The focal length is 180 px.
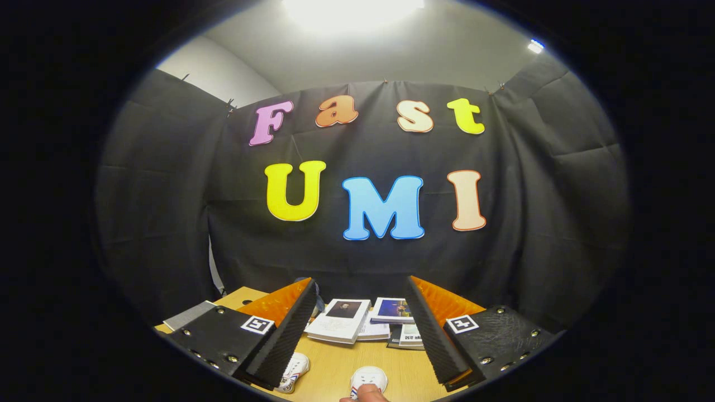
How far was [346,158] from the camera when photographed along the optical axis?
0.774 m

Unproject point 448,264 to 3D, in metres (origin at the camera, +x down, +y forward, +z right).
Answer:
(0.274, 0.679, 0.366)

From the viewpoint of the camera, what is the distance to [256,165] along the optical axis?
0.864 metres

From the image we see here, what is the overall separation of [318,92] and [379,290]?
4.084ft

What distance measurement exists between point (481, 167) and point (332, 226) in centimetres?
72.1

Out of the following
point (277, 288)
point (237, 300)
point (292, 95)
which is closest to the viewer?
point (237, 300)

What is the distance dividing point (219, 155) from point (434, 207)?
136.9cm

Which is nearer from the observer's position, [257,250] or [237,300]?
[237,300]

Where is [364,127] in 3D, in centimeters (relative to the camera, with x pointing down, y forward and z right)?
(-42.8, 77.1, 1.1)

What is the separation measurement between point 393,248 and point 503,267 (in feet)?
1.856

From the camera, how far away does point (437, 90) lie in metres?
0.720

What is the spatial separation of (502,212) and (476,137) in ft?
1.348

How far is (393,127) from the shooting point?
2.449 ft

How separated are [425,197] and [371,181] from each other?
232mm

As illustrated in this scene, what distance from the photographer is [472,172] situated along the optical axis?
26.60 inches

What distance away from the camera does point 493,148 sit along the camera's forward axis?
652 mm

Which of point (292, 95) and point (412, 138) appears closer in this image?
point (412, 138)

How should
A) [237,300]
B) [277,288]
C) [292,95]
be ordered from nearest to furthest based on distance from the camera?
[237,300]
[277,288]
[292,95]

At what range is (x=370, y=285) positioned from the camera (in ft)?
2.339

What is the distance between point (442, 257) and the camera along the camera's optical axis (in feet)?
2.244

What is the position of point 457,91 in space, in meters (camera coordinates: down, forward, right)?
(-0.734, 0.697, 0.519)

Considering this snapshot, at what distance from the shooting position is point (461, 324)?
6.2 centimetres
